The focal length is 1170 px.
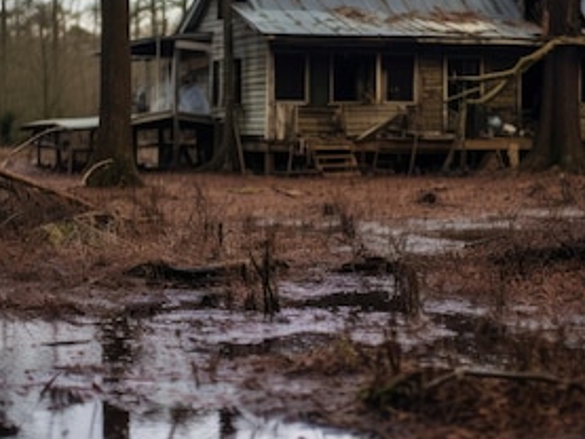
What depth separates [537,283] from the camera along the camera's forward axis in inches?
399

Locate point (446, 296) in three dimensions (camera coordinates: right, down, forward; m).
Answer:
(1.25, 0.63, 9.55)

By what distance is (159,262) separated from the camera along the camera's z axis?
10822 millimetres

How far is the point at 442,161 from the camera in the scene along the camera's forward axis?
32.3 metres

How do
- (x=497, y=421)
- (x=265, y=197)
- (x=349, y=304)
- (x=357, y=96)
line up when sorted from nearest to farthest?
(x=497, y=421)
(x=349, y=304)
(x=265, y=197)
(x=357, y=96)

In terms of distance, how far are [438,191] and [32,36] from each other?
44.2 metres

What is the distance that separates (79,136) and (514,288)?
25.7 meters

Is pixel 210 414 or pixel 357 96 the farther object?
pixel 357 96

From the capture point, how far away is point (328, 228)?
1517 centimetres

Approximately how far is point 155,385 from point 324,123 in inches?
983

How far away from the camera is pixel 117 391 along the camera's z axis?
6.14 metres

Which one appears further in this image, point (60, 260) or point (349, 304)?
point (60, 260)

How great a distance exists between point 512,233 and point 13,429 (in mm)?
8583

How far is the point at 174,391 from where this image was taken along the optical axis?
20.1 ft

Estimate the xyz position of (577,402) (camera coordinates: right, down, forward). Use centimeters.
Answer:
(134, 86, 554)

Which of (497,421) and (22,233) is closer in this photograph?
(497,421)

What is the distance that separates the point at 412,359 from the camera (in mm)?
6607

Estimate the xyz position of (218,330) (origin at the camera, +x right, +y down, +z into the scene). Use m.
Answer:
(-0.50, 0.76, 8.01)

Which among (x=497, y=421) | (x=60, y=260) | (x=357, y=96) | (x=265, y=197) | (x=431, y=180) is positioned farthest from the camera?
(x=357, y=96)

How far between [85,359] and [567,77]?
922 inches

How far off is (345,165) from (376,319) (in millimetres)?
20868

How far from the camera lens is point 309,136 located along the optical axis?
30.6m

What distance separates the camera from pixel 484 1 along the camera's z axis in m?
33.5
